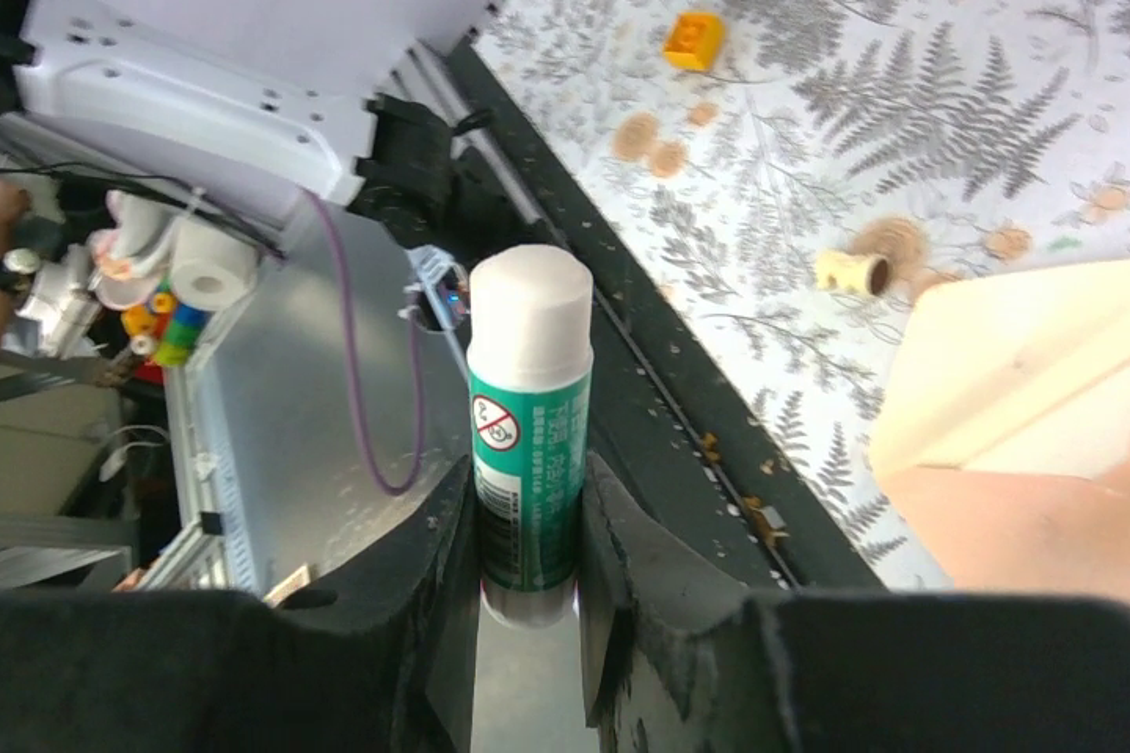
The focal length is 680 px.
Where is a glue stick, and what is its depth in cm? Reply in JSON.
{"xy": [529, 352], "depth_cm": 9.6}
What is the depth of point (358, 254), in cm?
72.0
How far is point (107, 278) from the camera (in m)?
1.058
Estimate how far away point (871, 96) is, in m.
0.407
